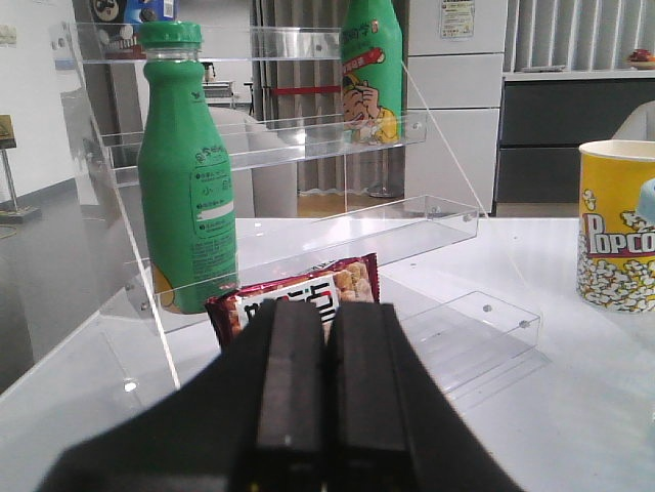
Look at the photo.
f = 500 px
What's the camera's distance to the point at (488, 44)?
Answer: 3129 mm
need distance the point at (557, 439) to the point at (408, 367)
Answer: 361 mm
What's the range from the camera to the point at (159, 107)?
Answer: 345 mm
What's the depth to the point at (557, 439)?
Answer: 383 mm
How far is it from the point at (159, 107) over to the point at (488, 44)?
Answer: 3168 mm
